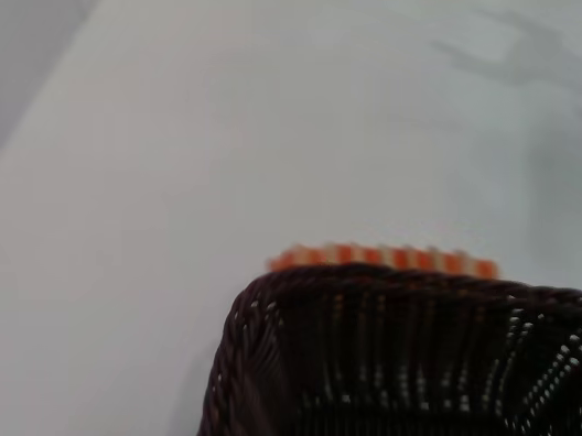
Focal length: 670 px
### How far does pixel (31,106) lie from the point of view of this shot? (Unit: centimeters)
About 60.6 centimeters.

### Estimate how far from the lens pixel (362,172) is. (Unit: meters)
About 0.557 meters.

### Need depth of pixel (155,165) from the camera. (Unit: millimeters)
About 564 millimeters.

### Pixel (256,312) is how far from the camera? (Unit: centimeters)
About 37.9 centimeters.

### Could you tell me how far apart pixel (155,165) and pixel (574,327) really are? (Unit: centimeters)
About 34.2 centimeters.

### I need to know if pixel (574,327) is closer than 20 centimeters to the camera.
No.

